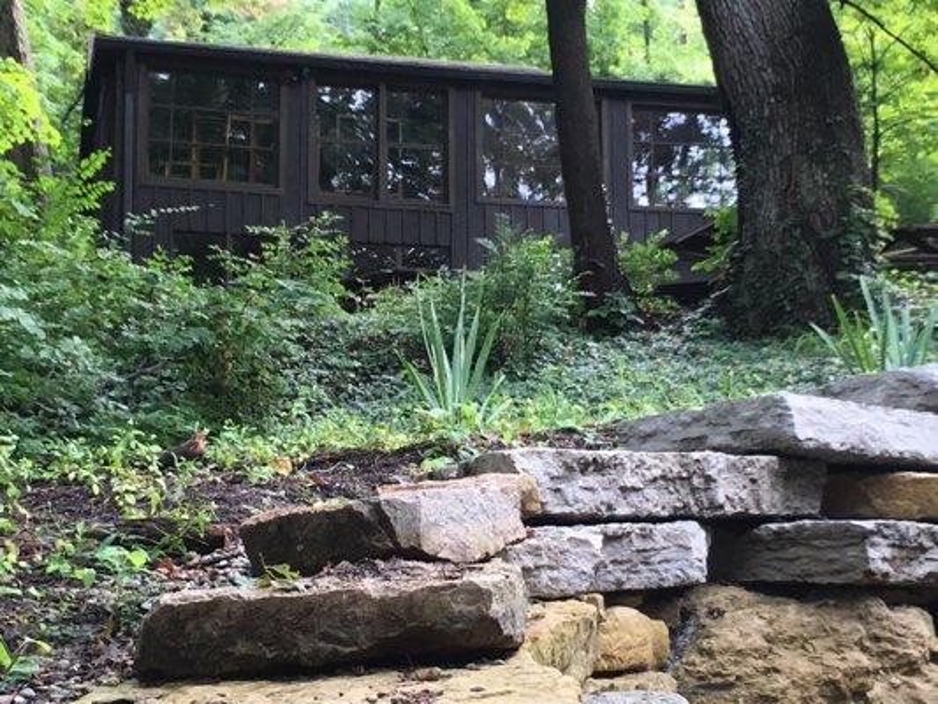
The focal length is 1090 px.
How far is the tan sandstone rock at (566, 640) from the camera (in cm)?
261.7
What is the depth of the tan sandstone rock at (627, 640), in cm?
307.8
